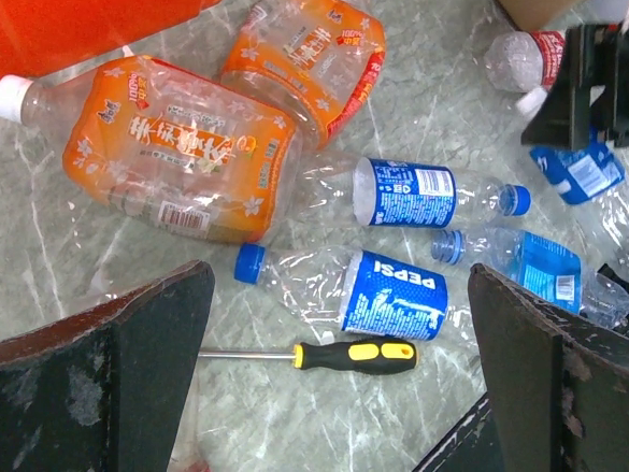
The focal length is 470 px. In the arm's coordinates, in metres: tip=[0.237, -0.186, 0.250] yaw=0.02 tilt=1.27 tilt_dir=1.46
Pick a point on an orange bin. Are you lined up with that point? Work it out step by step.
Orange bin: at (9, 14)
Spot straight below the gripper: (231, 338)
Error right in the picture ≈ -0.167 m
Error up in the picture ≈ 0.180 m
Picture right, in the arm's axes = (cos(yaw), sin(yaw)) = (cos(0.02), sin(0.02)) = (1.000, 0.020)
Picture up, in the arm's axes = (-sin(yaw), cos(yaw)) = (-0.020, 1.000)
Move = error right × picture right + error up × picture up = -0.167 × (1.000, 0.020) + 0.180 × (-0.020, 1.000) = (-0.171, 0.177) m
New position = tip + move = (0.237, -0.186) + (-0.171, 0.177) = (0.066, -0.009) m
Distance to move = √((-0.171)² + 0.177²) = 0.246 m
Lined up (within 0.02 m)? 0.246 ≥ 0.02, so no
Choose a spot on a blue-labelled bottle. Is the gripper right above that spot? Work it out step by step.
Blue-labelled bottle: at (354, 291)
Spot straight below the gripper: (231, 338)
Error right in the picture ≈ 0.085 m
Error up in the picture ≈ 0.036 m
Picture right, in the arm's axes = (cos(yaw), sin(yaw)) = (cos(0.02), sin(0.02)) = (1.000, 0.020)
Picture up, in the arm's axes = (-sin(yaw), cos(yaw)) = (-0.020, 1.000)
Move = error right × picture right + error up × picture up = 0.085 × (1.000, 0.020) + 0.036 × (-0.020, 1.000) = (0.084, 0.038) m
New position = tip + move = (0.237, -0.186) + (0.084, 0.038) = (0.321, -0.148) m
Distance to move = √(0.084² + 0.038²) = 0.092 m
Lined up (within 0.02 m)? 0.092 ≥ 0.02, so no
